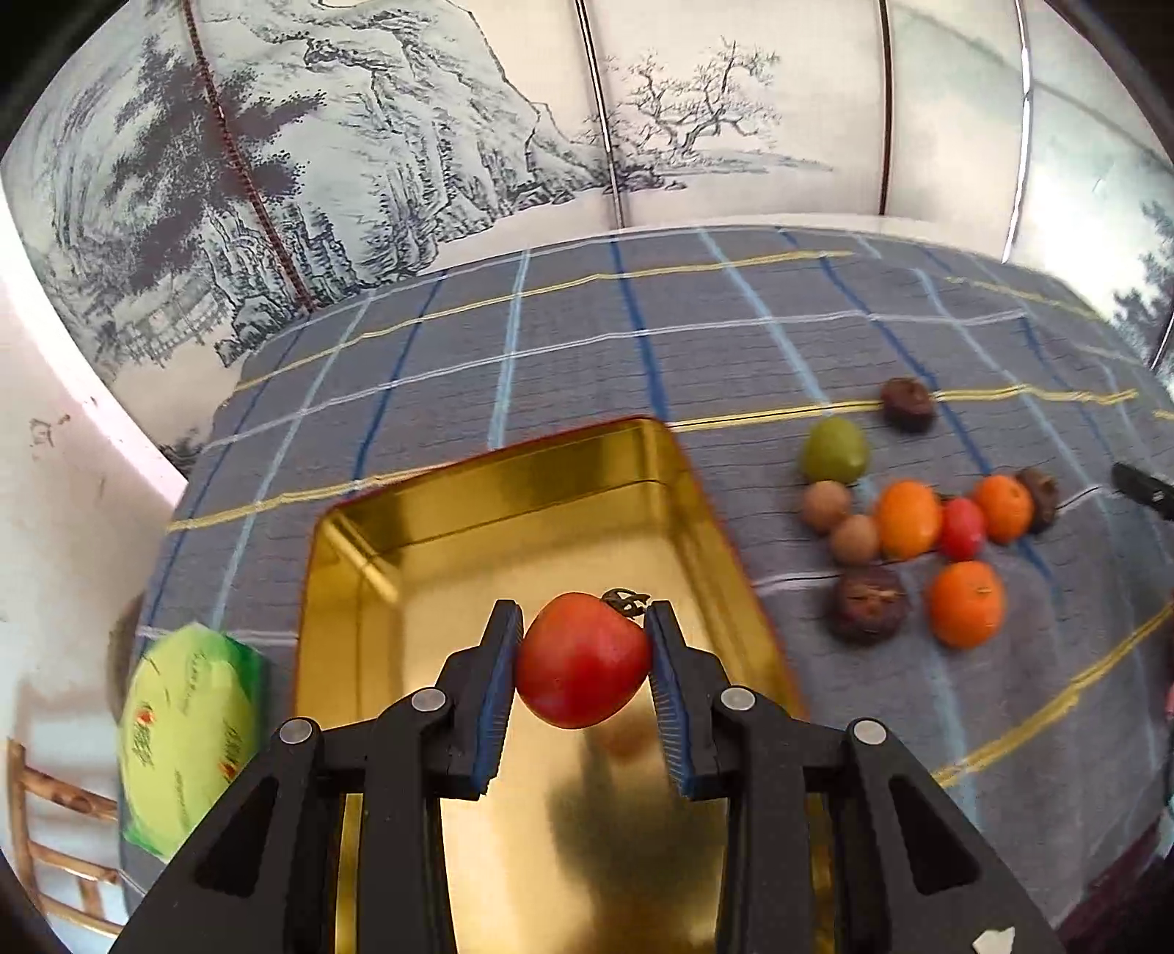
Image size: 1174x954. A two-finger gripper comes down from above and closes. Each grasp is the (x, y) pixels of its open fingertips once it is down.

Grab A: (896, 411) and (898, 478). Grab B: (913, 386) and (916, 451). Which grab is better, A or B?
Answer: B

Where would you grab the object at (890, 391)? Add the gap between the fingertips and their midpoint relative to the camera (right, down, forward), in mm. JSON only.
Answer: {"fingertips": [[845, 392], [958, 422]], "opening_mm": 86, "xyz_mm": [206, -59, 233]}

